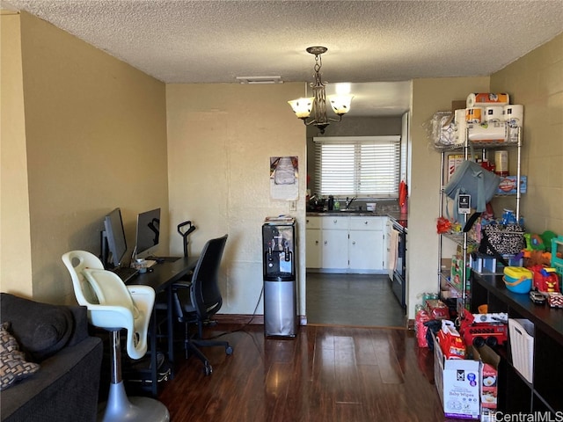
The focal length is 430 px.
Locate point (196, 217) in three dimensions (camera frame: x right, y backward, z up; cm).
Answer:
(-83, -424, -6)

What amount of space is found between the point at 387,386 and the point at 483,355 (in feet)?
2.16

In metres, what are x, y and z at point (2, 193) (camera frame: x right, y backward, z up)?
(-1.46, -2.26, 0.09)

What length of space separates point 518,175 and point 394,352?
166 cm

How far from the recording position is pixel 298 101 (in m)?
3.15

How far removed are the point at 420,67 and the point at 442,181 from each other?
3.42ft

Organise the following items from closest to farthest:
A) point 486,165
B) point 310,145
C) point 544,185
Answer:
point 544,185 < point 486,165 < point 310,145

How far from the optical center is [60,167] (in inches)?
99.5

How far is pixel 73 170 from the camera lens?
2.65m

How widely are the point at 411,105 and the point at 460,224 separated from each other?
1197 millimetres

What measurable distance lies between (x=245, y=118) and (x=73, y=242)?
2023 mm

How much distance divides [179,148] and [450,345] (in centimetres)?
294

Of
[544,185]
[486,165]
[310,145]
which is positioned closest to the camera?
[544,185]

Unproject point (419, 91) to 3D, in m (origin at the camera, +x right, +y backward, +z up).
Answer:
(1.23, -3.85, 1.06)

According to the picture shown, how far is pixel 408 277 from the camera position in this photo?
13.2 ft

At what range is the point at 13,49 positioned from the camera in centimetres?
222

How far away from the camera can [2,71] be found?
2221mm

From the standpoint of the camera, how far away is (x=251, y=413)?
2.62 metres

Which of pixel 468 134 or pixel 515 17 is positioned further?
pixel 468 134

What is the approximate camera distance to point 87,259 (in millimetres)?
2562

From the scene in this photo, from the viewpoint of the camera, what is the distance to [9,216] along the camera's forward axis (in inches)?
89.6

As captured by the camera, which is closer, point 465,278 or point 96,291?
point 96,291

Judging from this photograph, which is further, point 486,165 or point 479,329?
point 486,165
